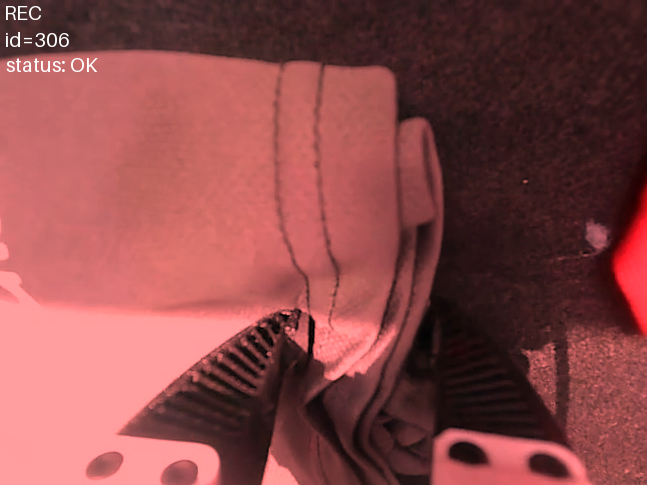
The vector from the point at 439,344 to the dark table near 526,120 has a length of 6.7 cm.
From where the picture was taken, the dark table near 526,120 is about 9.4 cm away.
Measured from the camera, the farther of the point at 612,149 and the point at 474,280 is the point at 474,280.
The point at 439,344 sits 13.2 cm from the camera.
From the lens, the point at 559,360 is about 12.7 cm away.
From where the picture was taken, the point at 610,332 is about 12.0 cm away.
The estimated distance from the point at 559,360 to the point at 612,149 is 6.1 cm.
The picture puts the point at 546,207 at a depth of 10.3 cm.
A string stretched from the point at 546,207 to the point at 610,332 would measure 4.3 cm.
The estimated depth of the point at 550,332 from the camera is 12.2 cm.
